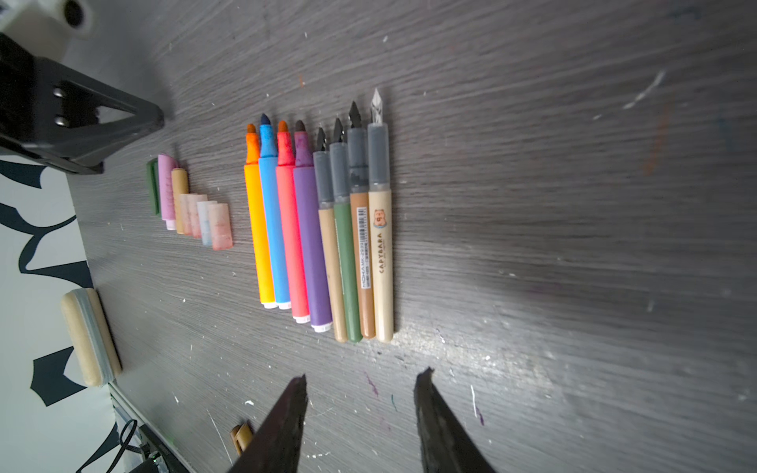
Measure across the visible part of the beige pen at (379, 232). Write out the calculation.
Actual size ≈ 12.2 cm
Endpoints: (377, 91), (382, 341)
Size in pixels = √((382 - 377)² + (341 - 91)²) = 250 px
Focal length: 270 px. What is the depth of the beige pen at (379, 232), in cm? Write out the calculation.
Depth = focal length × actual size / size in pixels = 270 × 12.2 / 250 = 13.2 cm
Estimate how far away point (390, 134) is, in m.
0.135
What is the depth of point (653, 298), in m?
0.093
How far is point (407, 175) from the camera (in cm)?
13.4
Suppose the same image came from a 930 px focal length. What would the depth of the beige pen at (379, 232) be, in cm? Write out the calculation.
Depth = focal length × actual size / size in pixels = 930 × 12.2 / 250 = 45.4 cm
